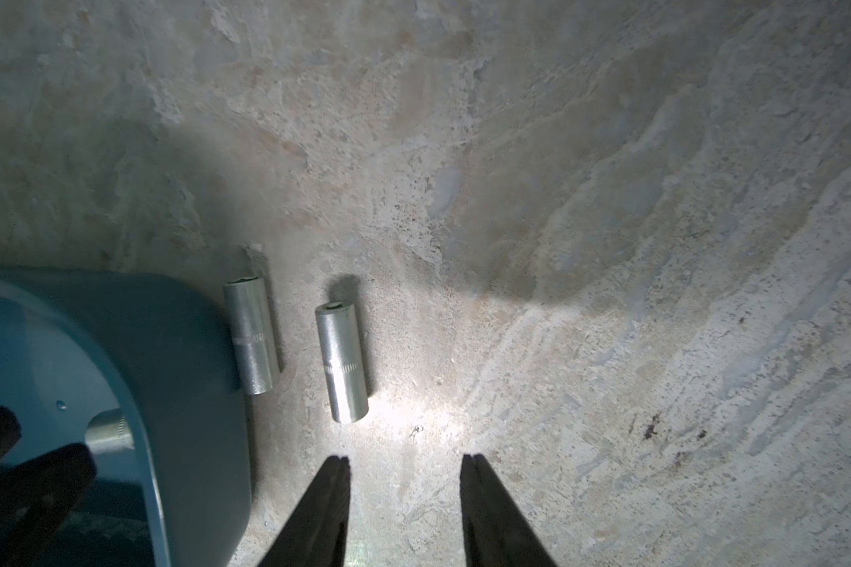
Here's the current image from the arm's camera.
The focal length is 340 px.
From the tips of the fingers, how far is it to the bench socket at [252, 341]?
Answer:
Around 8.2 cm
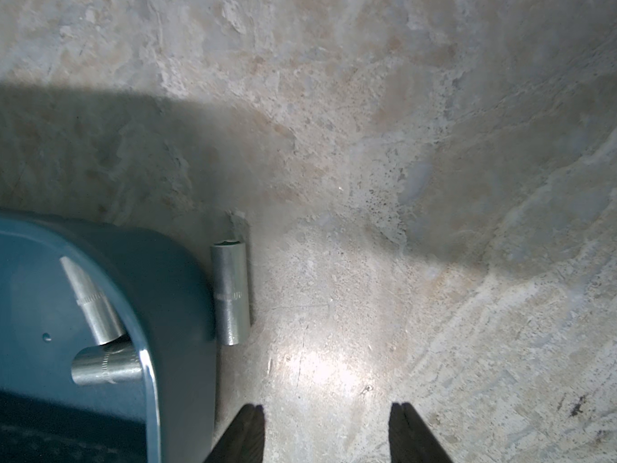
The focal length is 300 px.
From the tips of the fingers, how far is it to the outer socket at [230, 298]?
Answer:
Around 6.9 cm
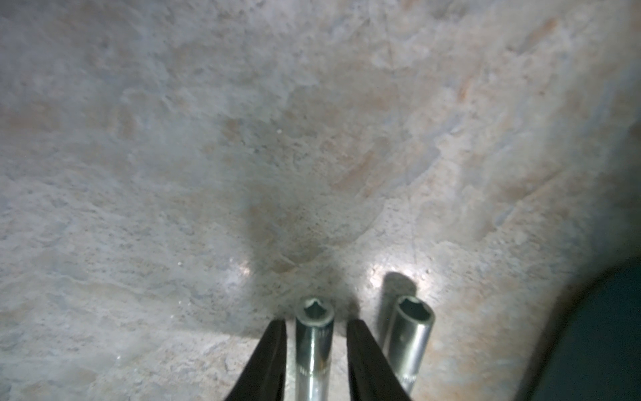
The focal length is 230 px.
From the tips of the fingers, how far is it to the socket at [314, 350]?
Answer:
Around 1.2 cm
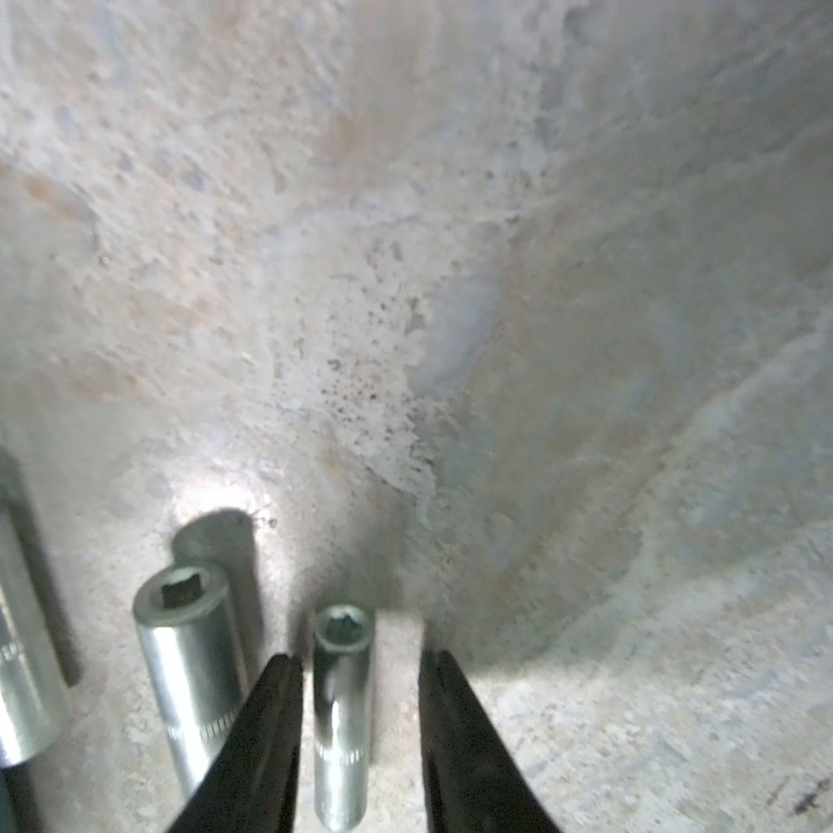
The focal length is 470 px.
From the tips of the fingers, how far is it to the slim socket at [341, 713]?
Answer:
Around 0.9 cm
